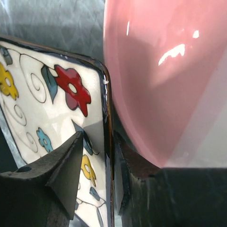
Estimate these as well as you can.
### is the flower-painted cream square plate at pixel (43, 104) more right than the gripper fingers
No.

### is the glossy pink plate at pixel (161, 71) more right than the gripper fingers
Yes.

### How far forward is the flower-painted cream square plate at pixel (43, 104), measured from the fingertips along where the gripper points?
0.038 metres.

